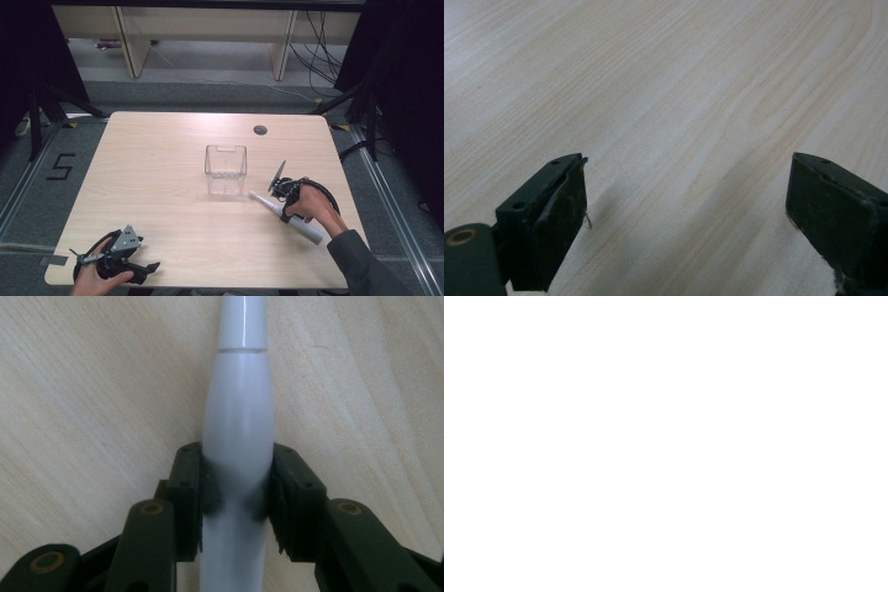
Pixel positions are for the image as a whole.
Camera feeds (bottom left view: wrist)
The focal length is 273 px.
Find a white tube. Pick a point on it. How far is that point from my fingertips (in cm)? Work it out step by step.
Where the fingertips would meet: pixel (229, 461), depth ≈ 11.2 cm
White tube: pixel (237, 428), depth ≈ 8.1 cm
Ahead = object depth - fingertip depth = 8.1 - 11.2 = -3.1 cm
Right of the fingertips ≈ 0.0 cm
Down from the fingertips ≈ -1.2 cm
Straight-line distance = √(ahead² + right² + down²) = √((-3.1)² + 0.0² + (-1.2)²) = 3.3 cm
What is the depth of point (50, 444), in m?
0.113
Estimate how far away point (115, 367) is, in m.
0.104
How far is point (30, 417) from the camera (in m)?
0.110
